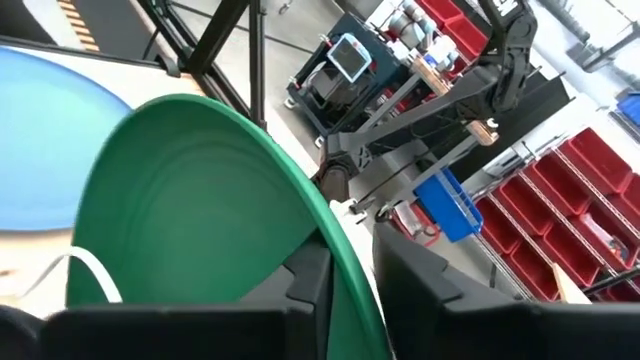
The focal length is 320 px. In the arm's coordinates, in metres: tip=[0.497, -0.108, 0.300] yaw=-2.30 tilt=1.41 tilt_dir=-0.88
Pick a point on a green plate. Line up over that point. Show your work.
Green plate: pixel (203, 206)
Spot straight below the gripper: below the picture
Error right in the picture ~ -0.036 m
Error up in the picture ~ 0.046 m
Picture right, in the arm's axes = (cos(yaw), sin(yaw)) = (cos(-2.30), sin(-2.30)) = (-0.666, -0.746)
Picture up, in the arm's axes = (-sin(yaw), cos(yaw)) = (0.746, -0.666)
Move = error right * picture right + error up * picture up = -0.036 * (-0.666, -0.746) + 0.046 * (0.746, -0.666) = (0.058, -0.004) m
Goal = tip + move = (0.497, -0.108) + (0.058, -0.004) = (0.555, -0.112) m
Length of the move = sqrt(0.058**2 + (-0.004)**2) = 0.058 m
Lined up already (within 0.02 m)? 0.058 >= 0.02, so no
